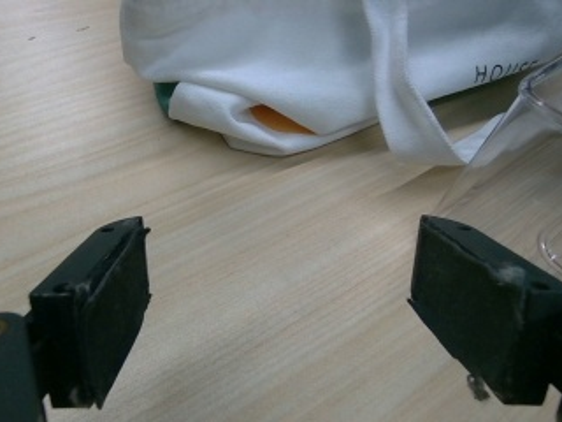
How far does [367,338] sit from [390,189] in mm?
80

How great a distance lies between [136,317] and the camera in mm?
87

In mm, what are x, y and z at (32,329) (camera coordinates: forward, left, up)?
(62, 43, -20)

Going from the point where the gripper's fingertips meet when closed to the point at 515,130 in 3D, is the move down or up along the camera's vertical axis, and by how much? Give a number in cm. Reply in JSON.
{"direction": "up", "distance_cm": 3.3}

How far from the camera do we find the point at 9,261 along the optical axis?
0.475 ft

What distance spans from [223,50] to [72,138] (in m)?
0.09

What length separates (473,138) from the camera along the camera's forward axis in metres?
0.21

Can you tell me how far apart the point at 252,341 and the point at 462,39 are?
0.632 ft

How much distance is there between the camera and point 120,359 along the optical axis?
78 millimetres

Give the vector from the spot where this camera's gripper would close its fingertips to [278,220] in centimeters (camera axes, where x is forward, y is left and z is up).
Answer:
(6.2, 0.2, 0.3)

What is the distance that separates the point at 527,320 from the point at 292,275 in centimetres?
10.0

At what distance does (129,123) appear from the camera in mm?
201

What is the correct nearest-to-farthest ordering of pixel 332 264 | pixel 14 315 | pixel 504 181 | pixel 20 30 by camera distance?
1. pixel 14 315
2. pixel 504 181
3. pixel 332 264
4. pixel 20 30

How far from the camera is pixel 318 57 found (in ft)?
0.63

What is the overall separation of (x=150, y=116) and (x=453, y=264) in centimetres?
17.6

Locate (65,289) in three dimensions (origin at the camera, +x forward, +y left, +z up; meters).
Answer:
(0.063, 0.037, -0.014)

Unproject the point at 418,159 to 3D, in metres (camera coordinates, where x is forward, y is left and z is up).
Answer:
(0.184, -0.064, 0.024)

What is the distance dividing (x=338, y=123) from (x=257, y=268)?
0.276 feet

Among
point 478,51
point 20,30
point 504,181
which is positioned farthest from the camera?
point 20,30

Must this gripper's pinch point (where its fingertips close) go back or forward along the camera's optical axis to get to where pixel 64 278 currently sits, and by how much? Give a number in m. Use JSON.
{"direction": "back", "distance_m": 0.048}

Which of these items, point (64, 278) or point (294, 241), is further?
point (294, 241)

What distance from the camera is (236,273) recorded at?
0.16 m

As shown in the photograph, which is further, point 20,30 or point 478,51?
point 20,30

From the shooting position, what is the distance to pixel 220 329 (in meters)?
0.14

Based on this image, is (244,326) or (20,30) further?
(20,30)

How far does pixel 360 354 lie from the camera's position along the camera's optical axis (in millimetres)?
143

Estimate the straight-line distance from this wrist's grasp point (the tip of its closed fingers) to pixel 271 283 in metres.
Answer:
0.05
